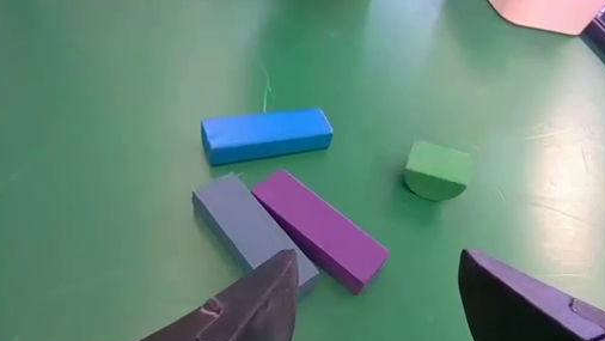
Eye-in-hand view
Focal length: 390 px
- Which way could the small green block at pixel (435,170) slide in the image and risk hitting the blue bar at pixel (267,132), right or left?
- Left.
- Taking the top-left corner as the origin, which would have the maximum y pixel coordinate, the blue bar at pixel (267,132) or the grey-blue bar at pixel (244,225)?
- The grey-blue bar.
- Split the photo with one vertical cut so the small green block at pixel (435,170) and the purple bar at pixel (318,230) land in different parts: is the small green block at pixel (435,170) in the right or left part?
- Right.
- To crop the blue bar at pixel (267,132) out of the photo while keeping the grey-blue bar at pixel (244,225), which edge should you trim from: top or bottom?
- Top.
